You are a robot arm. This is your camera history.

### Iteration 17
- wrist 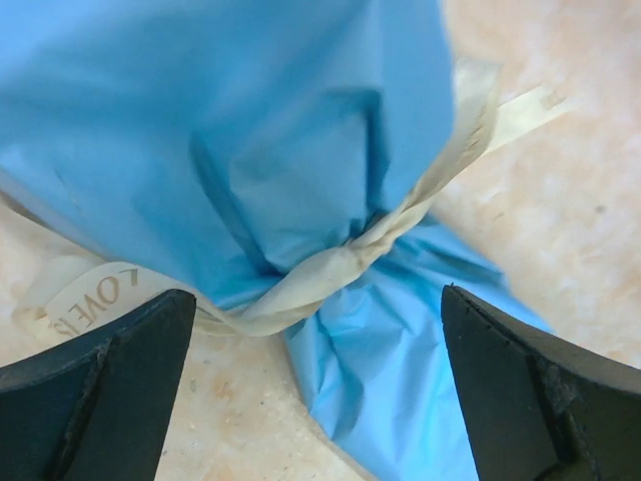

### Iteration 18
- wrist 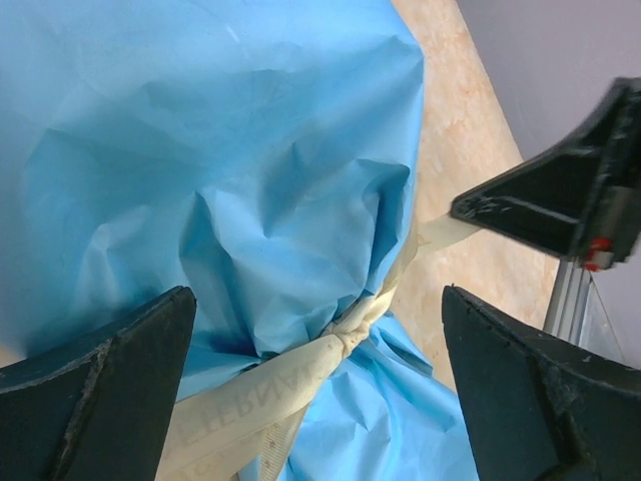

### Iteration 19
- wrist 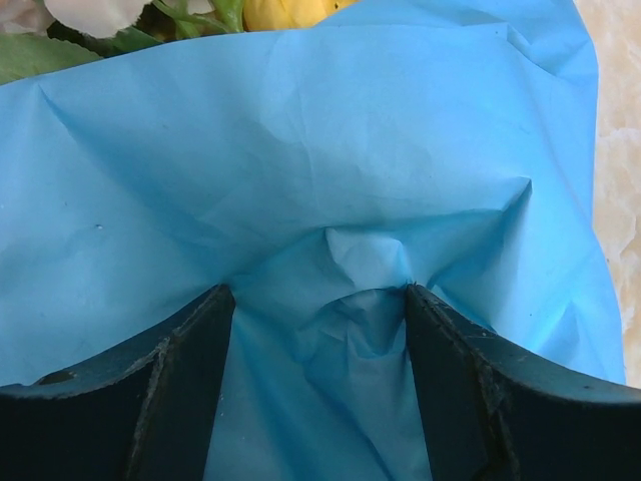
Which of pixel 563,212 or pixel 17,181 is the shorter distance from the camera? I'd say pixel 17,181.
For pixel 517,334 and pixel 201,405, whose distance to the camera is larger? Pixel 517,334 is more distant.
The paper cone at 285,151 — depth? Approximately 11.6 centimetres.
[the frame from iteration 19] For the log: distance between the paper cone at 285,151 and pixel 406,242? That's roughly 4.8 centimetres.
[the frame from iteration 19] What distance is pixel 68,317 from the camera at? Looks like 11.8 centimetres.
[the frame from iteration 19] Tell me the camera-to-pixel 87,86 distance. Somewhere near 11.2 centimetres.
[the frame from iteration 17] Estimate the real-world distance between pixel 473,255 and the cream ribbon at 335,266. About 8.5 centimetres apart.
